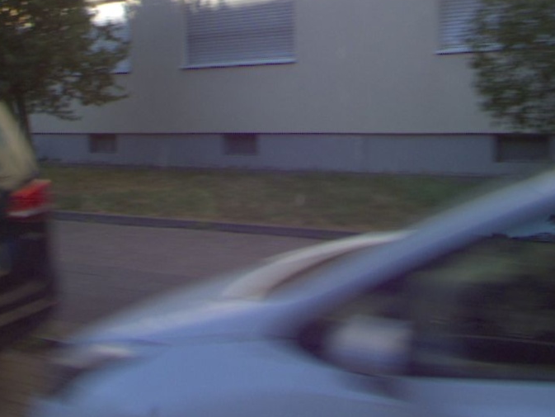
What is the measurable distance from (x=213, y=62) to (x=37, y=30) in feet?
11.9

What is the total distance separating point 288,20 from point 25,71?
440 cm

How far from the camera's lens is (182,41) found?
47.7 feet

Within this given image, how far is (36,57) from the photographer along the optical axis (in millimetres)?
11145

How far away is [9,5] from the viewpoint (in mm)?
11447

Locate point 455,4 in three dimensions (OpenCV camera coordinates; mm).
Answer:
(2598, -2855, 11583)

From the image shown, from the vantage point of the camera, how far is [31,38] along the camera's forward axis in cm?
1135

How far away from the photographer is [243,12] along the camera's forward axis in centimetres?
1378

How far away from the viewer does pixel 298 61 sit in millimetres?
13101

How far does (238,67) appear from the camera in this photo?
13.8 metres

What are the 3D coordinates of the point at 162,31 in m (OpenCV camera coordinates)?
(-2.12, -3.16, 14.74)

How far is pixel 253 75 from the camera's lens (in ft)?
44.7

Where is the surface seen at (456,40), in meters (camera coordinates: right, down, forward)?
(2.61, -2.37, 11.65)

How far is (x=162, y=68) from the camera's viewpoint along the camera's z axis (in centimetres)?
1481
